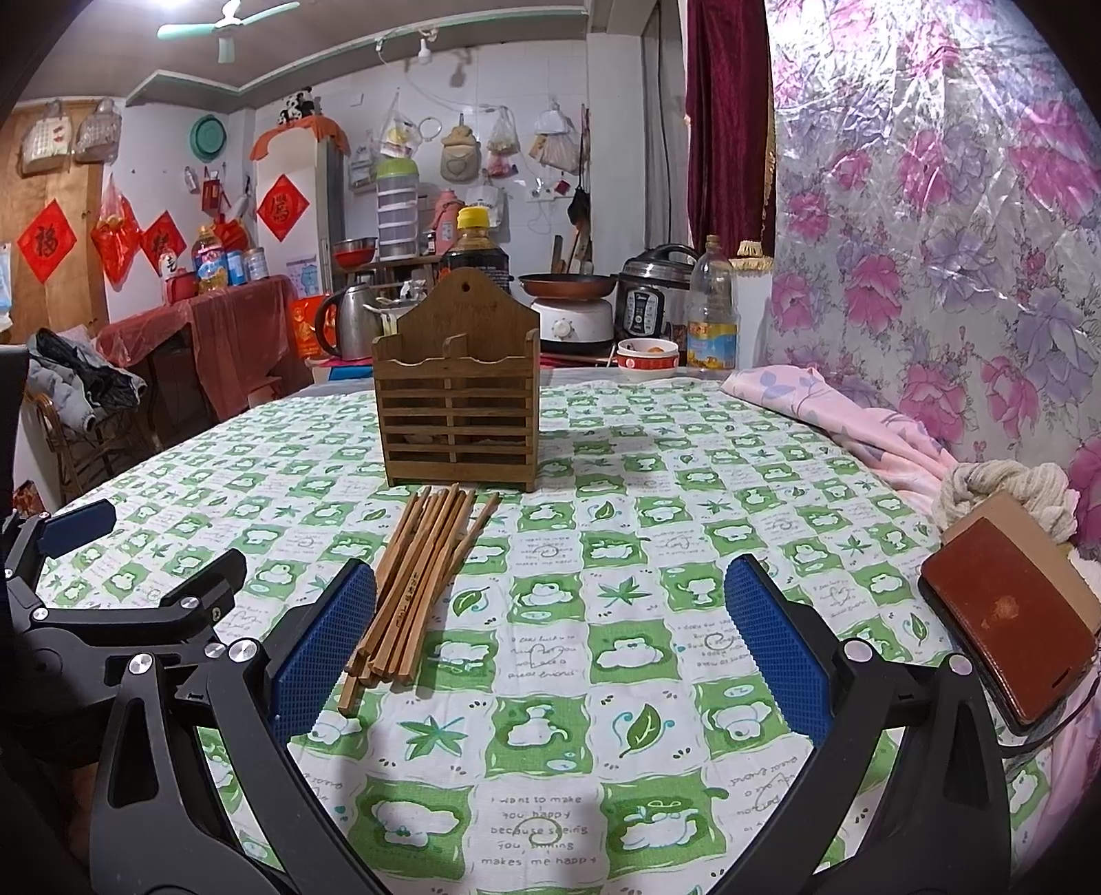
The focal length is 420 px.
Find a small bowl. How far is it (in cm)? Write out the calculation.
Location: (644, 359)
Endpoints: (616, 359), (678, 359)
Apparent size = 678 - 616 = 62 px
Physical size: about 11.7 cm
Distance = focal length * physical size / apparent size = 420 * 11.7 / 62 = 79.3 cm
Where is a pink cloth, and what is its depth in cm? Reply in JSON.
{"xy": [885, 439], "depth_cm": 37.9}
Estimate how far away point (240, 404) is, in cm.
162.9
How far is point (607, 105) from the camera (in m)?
1.816
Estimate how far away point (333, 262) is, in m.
2.233
